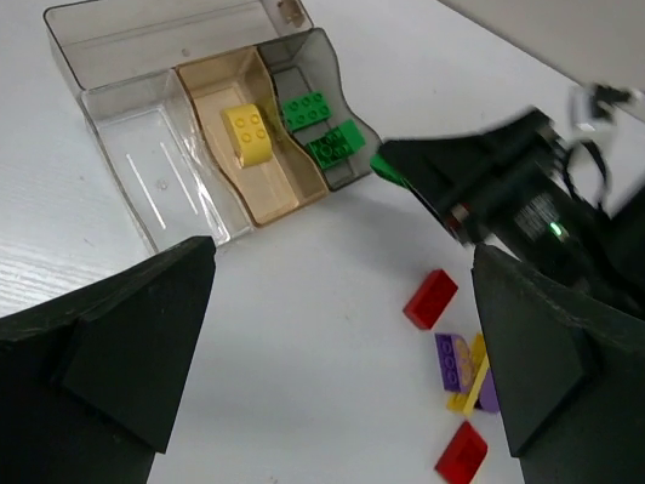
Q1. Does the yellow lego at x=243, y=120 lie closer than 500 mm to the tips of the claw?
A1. Yes

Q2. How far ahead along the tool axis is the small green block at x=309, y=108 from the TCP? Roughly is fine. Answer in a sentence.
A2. Along the tool axis, the small green block at x=309, y=108 sits beyond the tool tip by 319 mm.

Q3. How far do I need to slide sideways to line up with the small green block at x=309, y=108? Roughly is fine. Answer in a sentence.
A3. The TCP must translate sideways to align with the small green block at x=309, y=108, by 51 mm left.

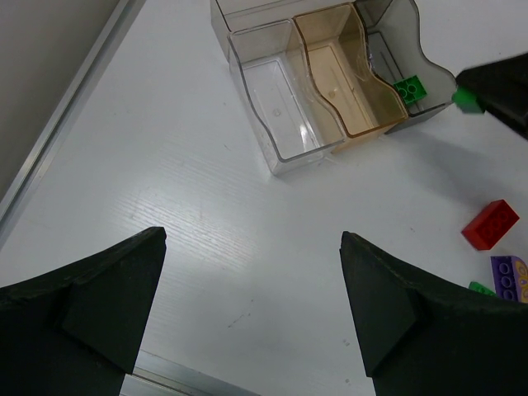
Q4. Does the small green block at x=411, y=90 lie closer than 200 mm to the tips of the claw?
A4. No

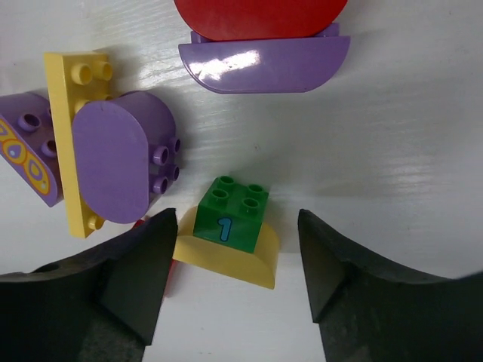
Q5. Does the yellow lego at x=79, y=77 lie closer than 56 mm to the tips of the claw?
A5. No

